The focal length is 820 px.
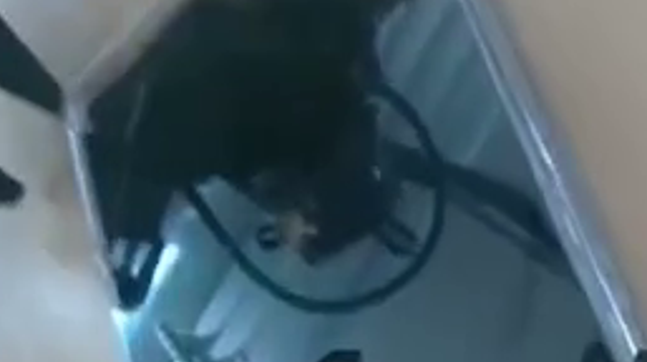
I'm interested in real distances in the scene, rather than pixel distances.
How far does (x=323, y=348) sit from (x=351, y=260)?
0.064ft

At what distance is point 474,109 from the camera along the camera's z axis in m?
0.141

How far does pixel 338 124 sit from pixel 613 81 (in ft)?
0.191

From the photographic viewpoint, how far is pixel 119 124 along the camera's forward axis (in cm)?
23.0

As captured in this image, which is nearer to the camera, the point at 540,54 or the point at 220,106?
the point at 540,54

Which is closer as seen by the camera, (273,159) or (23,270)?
(273,159)

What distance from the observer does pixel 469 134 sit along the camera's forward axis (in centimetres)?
14.1

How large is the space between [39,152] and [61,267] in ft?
0.151

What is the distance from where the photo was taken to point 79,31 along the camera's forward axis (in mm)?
268

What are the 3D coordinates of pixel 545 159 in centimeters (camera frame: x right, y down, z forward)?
(3.6, -0.4, 13.0)

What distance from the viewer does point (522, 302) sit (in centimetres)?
12.8

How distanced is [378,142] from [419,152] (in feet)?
0.035

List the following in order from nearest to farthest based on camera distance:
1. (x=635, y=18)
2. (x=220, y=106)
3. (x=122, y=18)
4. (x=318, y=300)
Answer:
(x=635, y=18), (x=318, y=300), (x=220, y=106), (x=122, y=18)

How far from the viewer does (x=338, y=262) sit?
0.525ft

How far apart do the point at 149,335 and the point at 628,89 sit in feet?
0.440

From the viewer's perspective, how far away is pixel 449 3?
0.150m

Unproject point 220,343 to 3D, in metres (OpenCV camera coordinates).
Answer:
(-0.023, 0.037, 0.186)

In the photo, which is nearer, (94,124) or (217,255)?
(217,255)

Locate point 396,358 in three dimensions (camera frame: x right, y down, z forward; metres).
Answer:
(0.014, 0.032, 0.146)

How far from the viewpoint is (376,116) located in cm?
15.8

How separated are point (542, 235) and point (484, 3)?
0.044 metres

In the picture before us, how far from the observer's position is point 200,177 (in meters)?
0.198

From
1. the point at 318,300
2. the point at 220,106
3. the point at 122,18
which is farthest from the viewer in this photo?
the point at 122,18
